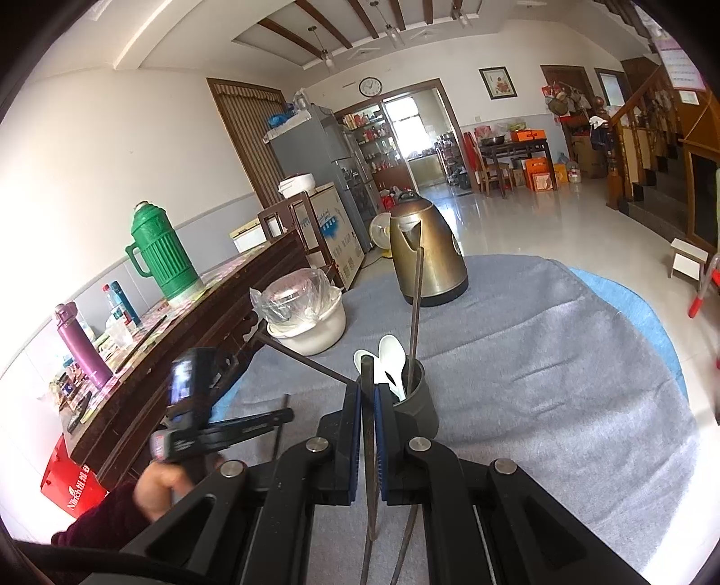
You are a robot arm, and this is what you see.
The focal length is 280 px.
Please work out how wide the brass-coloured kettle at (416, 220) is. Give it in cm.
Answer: 13.2
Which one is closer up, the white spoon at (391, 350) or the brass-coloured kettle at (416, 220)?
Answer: white spoon
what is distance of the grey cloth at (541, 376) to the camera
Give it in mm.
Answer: 313
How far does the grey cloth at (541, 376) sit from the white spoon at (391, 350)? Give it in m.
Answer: 0.213
